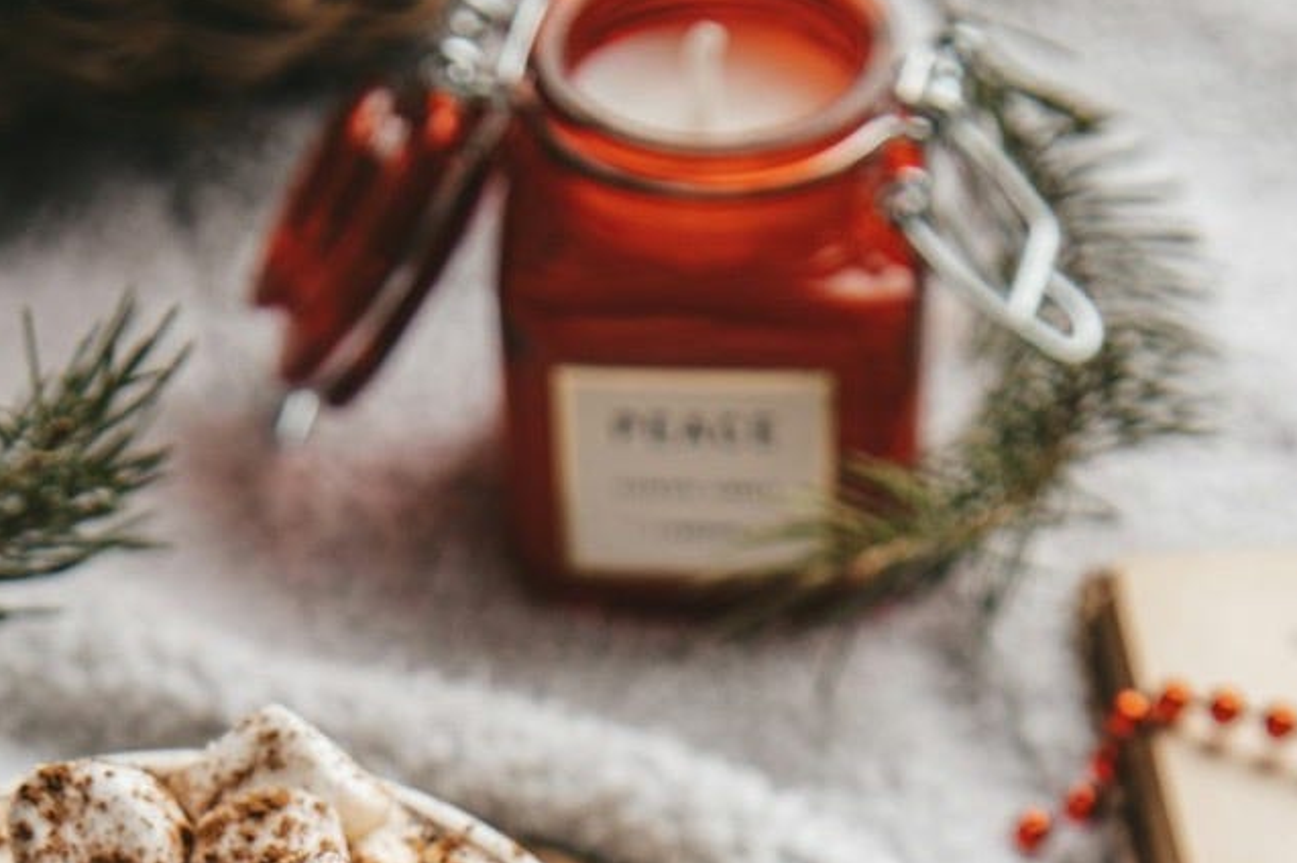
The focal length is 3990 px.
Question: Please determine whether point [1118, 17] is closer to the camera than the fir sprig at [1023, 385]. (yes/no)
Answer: no

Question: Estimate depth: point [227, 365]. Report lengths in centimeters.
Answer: It's about 62.9 cm away.

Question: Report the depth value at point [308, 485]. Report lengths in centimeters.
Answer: It's roughly 61.0 cm from the lens.

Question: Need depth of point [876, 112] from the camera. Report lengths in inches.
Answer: 21.3 in, roughly.

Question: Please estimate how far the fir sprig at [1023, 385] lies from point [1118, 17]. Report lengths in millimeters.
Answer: About 156 mm, straight-line.

